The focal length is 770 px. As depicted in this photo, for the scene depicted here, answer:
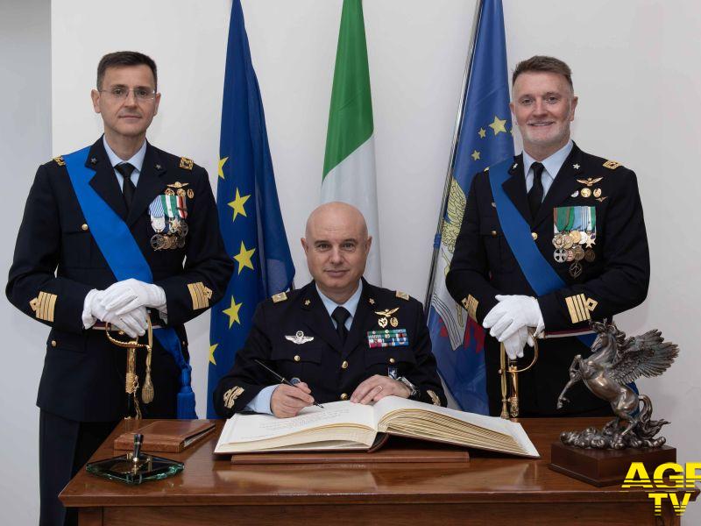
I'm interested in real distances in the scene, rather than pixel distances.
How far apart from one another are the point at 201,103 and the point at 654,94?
6.19ft

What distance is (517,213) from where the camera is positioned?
225cm

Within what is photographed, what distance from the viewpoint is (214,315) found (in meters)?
2.94

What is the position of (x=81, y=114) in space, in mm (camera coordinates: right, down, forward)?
(-1112, -613, 3141)

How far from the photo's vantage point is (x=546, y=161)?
2307 millimetres

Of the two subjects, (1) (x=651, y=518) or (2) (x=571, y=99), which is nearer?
(1) (x=651, y=518)

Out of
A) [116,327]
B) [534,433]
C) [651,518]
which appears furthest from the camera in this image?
[116,327]

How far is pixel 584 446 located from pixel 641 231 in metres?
0.94

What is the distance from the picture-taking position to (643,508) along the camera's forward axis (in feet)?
4.46

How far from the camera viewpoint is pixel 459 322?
9.57 ft

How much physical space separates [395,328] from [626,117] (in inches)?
66.9

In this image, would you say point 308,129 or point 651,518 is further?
point 308,129

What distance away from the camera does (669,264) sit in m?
3.20

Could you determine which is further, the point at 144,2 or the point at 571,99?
the point at 144,2

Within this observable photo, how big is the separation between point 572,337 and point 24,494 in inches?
104

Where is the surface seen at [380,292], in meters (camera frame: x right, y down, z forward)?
(0.09, 0.08, 2.19)

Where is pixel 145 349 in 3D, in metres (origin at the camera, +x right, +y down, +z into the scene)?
(-0.58, 0.24, 2.15)

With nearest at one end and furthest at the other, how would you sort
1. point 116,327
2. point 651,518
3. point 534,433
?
point 651,518
point 534,433
point 116,327

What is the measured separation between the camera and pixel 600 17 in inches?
126

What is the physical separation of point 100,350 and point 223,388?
0.45m

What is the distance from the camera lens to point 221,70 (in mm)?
3198

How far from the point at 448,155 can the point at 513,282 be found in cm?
112

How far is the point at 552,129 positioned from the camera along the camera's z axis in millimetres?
2245
